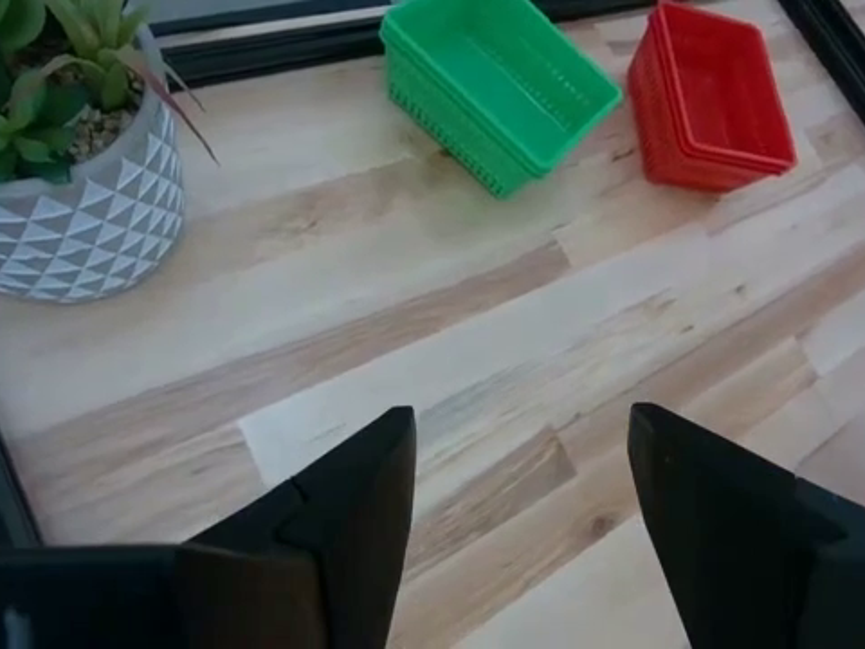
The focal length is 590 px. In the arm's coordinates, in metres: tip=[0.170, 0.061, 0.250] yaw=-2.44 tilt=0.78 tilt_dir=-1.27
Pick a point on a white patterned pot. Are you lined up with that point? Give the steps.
White patterned pot: at (56, 242)
Spot straight below the gripper: (322, 512)
Gap right in the picture ≈ -0.141 m
Gap up in the picture ≈ 0.112 m
Picture right, in the arm's axes = (cos(yaw), sin(yaw)) = (cos(-2.44), sin(-2.44)) = (-0.764, -0.645)
Picture up, in the arm's axes = (-sin(yaw), cos(yaw)) = (0.645, -0.764)
Move = gap right × picture right + gap up × picture up = -0.141 × (-0.764, -0.645) + 0.112 × (0.645, -0.764) = (0.180, 0.005) m
Goal = tip + move = (0.170, 0.061) + (0.180, 0.005) = (0.350, 0.066) m
Distance to move = √(0.180² + 0.005²) = 0.180 m
Lined up (within 0.02 m)? 0.180 ≥ 0.02, so no
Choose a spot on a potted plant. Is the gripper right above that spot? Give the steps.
Potted plant: at (36, 172)
Spot straight below the gripper: (322, 512)
Gap right in the picture ≈ -0.141 m
Gap up in the picture ≈ 0.122 m
Picture right, in the arm's axes = (cos(yaw), sin(yaw)) = (cos(-2.44), sin(-2.44)) = (-0.764, -0.645)
Picture up, in the arm's axes = (-sin(yaw), cos(yaw)) = (0.645, -0.764)
Move = gap right × picture right + gap up × picture up = -0.141 × (-0.764, -0.645) + 0.122 × (0.645, -0.764) = (0.186, -0.002) m
Goal = tip + move = (0.170, 0.061) + (0.186, -0.002) = (0.356, 0.059) m
Distance to move = √(0.186² + (-0.002)²) = 0.186 m
Lined up (within 0.02 m)? 0.186 ≥ 0.02, so no
